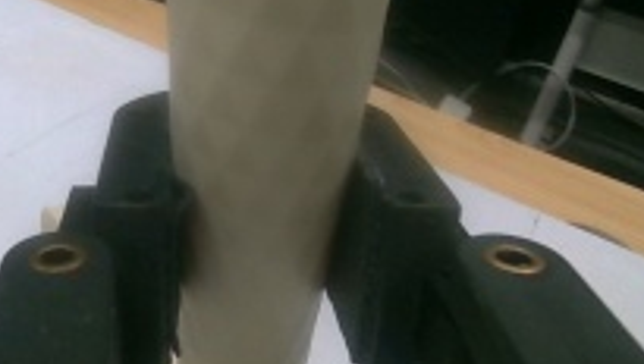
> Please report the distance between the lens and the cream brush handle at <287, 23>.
2.7 inches.
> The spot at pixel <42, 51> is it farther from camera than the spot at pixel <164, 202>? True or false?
True.
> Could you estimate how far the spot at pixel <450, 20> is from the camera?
72.3 inches.
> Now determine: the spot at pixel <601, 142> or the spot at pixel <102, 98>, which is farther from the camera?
The spot at pixel <601, 142>.
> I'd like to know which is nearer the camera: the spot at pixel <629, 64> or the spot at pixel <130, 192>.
The spot at pixel <130, 192>.
